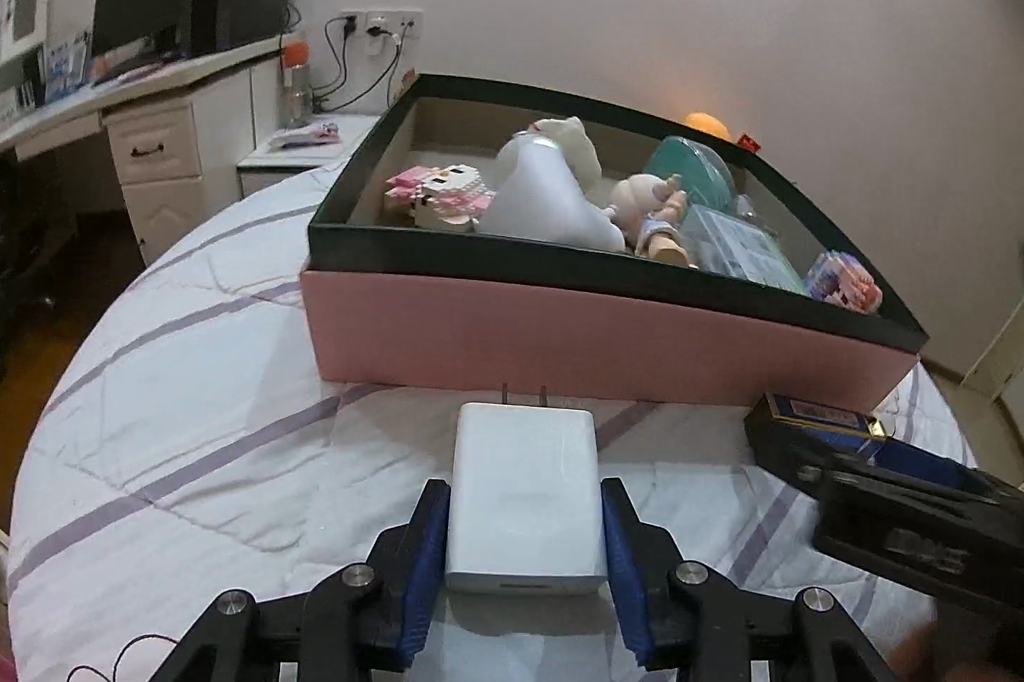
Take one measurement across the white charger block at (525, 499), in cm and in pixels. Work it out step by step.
Real span ≈ 3.8 cm
Opposite edges: (451, 496), (601, 503)
Span in the image = sqrt((601 - 451)^2 + (503 - 496)^2) = 150 px
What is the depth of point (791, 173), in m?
1.171
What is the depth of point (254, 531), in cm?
10.1
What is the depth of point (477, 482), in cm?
10.8
